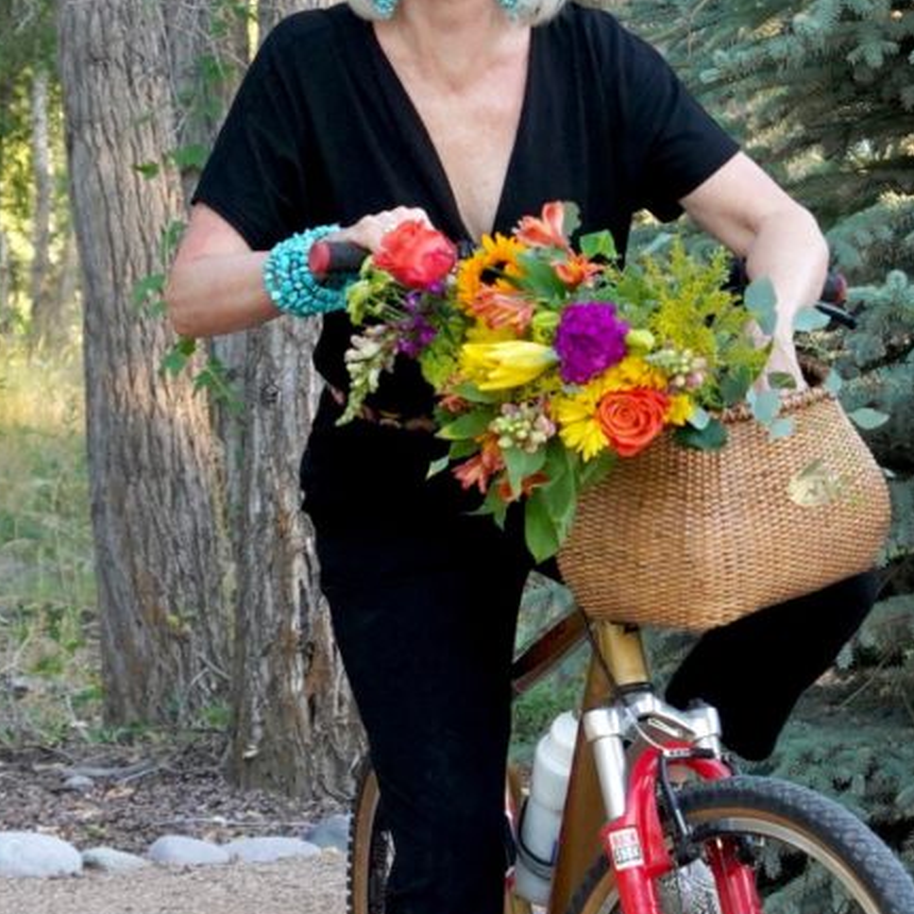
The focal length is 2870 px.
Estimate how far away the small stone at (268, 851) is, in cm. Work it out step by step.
Edge pixels: (227, 852), (320, 847)
True size ~ 27.6 cm
Size in the image = sqrt((320 - 227)**2 + (852 - 847)**2) = 93 px
Depth = focal length * true size / size in the image = 2870 * 27.6 / 93 = 851.7 cm
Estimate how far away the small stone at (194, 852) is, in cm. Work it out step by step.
Edge pixels: (146, 856), (232, 856)
True size ~ 25.2 cm
Size in the image = 232 - 146 = 86 px
Depth = focal length * true size / size in the image = 2870 * 25.2 / 86 = 841.0 cm
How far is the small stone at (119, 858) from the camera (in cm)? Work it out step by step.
Edge pixels: (81, 857), (147, 863)
True size ~ 19.4 cm
Size in the image = sqrt((147 - 81)**2 + (863 - 857)**2) = 66 px
Depth = focal length * true size / size in the image = 2870 * 19.4 / 66 = 843.6 cm
